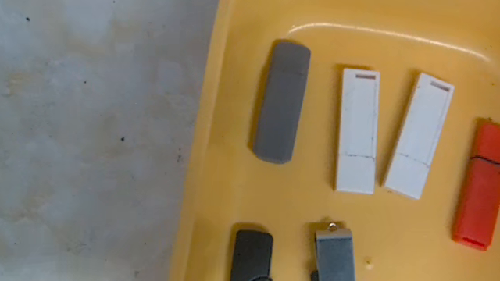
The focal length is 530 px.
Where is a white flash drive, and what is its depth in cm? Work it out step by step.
Location: (406, 179)
Endpoints: (401, 193), (436, 79)
Size in the image = sqrt((436 - 401)**2 + (193 - 79)**2) = 119 px
Actual size ~ 5.6 cm
Depth = focal length * actual size / size in the image = 530 * 5.6 / 119 = 24.9 cm
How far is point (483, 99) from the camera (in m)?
0.262
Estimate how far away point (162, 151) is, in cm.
25.3
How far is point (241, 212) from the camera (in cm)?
24.8
